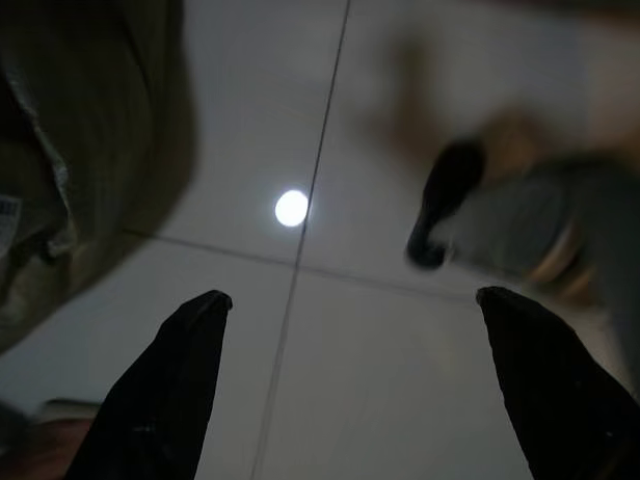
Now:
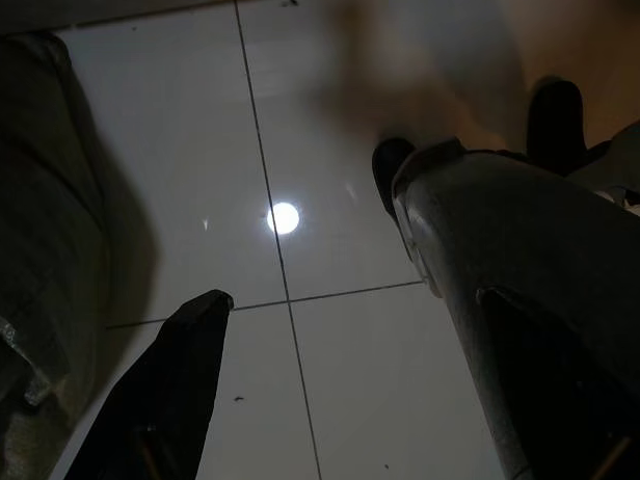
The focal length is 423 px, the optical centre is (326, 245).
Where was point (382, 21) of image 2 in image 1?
[478, 44]
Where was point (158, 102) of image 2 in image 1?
[251, 40]
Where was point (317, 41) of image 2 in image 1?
[413, 39]
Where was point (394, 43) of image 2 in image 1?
[481, 67]
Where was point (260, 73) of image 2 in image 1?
[352, 49]
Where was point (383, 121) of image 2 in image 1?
[445, 133]
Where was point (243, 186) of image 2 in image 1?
[297, 145]
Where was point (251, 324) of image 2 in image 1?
[254, 275]
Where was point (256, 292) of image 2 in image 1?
[270, 247]
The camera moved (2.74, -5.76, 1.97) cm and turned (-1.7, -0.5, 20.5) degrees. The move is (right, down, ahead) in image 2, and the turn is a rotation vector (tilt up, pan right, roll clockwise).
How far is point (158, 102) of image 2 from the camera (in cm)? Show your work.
In image 1: (251, 40)
Lens distortion: small
Without the rotation = (251, 40) rotated by (1.7, 0.5, -20.5) degrees = (184, 64)
Disparity in y = 64 - 102 = -38 px
Pixels from centre = 64 - 245 = -181 px
Depth = (focal length * move down - pixels from centre * move ahead) / disparity = (423 * (-5.76) - (-181) * 1.97) / (-38) = (-2436.48 - (-356.57)) / (-38) = -2079.91 / (-38) = 54.7 cm
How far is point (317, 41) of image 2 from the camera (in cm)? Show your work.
In image 1: (413, 39)
Lens distortion: small
Without the rotation = (413, 39) rotated by (1.7, 0.5, -20.5) degrees = (337, 5)
Disparity in y = 5 - 41 = -36 px
Pixels from centre = 5 - 245 = -240 px
Depth = (focal length * move down - pixels from centre * move ahead) / disparity = (423 * (-5.76) - (-240) * 1.97) / (-36) = (-2436.48 - (-472.8)) / (-36) = -1963.68 / (-36) = 54.5 cm
